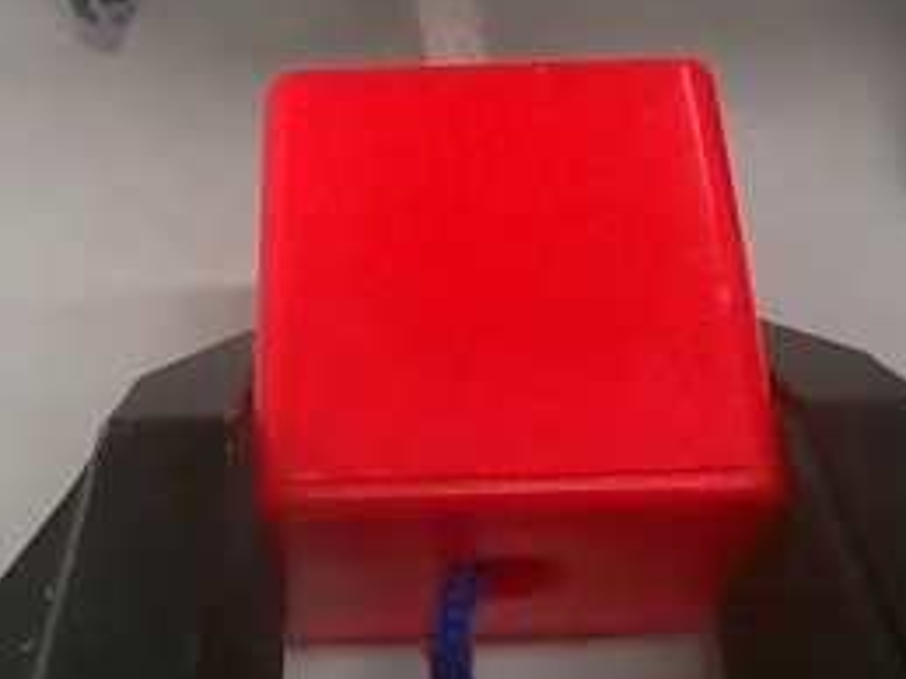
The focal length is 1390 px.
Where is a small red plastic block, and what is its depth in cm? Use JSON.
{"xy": [508, 344], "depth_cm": 7.8}
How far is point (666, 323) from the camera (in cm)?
7.8
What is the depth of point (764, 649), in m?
0.079
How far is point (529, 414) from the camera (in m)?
0.076
